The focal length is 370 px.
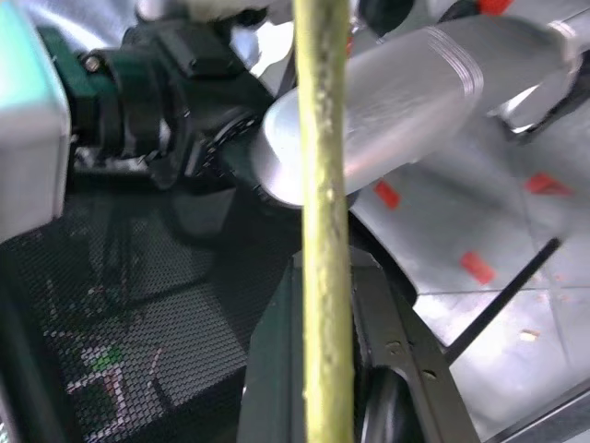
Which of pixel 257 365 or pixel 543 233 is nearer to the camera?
pixel 257 365

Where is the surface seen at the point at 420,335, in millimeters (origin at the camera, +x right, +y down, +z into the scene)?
(25, 22, 69)

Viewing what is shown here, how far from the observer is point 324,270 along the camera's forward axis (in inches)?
2.46

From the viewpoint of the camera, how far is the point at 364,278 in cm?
8.0

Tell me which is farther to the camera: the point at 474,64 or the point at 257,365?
the point at 474,64

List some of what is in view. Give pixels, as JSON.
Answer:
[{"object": "wire", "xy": [323, 185]}]

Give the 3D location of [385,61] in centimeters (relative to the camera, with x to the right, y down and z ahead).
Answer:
(6.4, -10.8, 24.3)

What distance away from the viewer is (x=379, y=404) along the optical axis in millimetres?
64

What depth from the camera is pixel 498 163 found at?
0.772 m

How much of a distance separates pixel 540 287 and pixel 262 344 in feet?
2.956

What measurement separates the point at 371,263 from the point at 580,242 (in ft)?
2.708

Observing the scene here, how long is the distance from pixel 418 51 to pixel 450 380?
0.249 meters

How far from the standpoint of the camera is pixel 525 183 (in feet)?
2.445

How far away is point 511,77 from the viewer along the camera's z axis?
0.954ft

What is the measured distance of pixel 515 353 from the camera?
33.69 inches

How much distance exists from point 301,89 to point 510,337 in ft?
3.258

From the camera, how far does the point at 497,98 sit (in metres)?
0.289

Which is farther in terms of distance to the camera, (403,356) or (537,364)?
(537,364)
